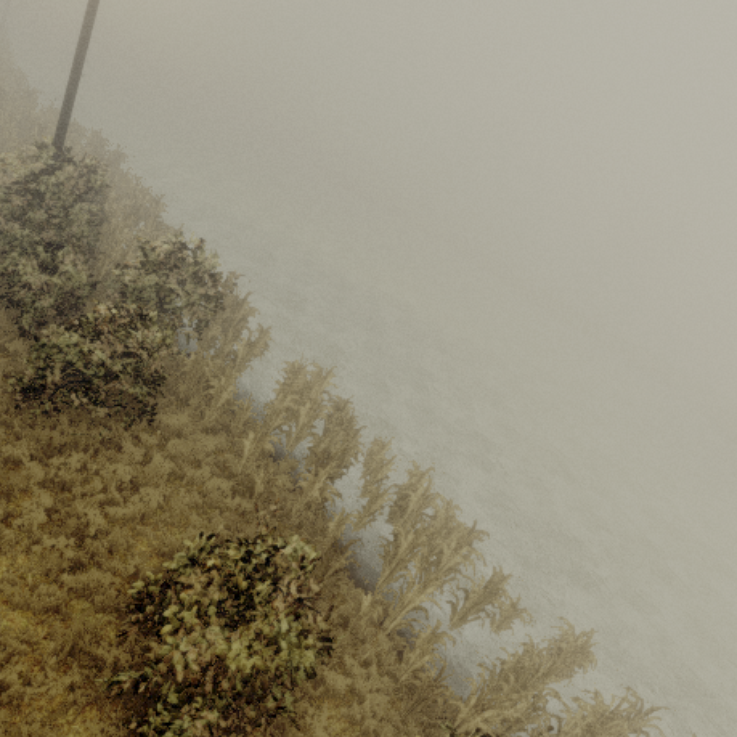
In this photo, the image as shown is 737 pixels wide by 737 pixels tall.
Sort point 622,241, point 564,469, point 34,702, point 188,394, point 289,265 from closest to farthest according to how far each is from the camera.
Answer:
point 34,702 → point 188,394 → point 564,469 → point 289,265 → point 622,241

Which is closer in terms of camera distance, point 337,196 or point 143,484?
point 143,484

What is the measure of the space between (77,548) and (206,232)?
875 inches

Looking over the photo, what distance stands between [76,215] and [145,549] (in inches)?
393

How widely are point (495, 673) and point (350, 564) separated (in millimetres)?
3523

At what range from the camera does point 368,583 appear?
10.9 metres

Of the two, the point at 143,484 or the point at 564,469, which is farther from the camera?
the point at 564,469

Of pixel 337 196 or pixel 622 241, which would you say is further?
pixel 622 241

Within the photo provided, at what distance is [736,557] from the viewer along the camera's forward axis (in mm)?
24256

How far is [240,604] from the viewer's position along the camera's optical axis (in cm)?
661

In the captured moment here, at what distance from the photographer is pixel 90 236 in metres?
14.7

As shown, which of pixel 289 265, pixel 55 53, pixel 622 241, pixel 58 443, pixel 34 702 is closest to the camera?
pixel 34 702

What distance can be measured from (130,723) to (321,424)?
34.9 ft

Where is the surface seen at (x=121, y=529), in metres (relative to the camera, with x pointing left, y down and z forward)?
(4.54, 2.94, 8.92)

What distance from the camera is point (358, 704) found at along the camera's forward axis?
8.33 meters

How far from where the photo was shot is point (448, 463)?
18.1 m

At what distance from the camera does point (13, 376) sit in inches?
387

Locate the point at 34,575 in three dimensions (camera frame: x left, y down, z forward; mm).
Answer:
(5189, 3217, 7422)

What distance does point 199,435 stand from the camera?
11.7 metres
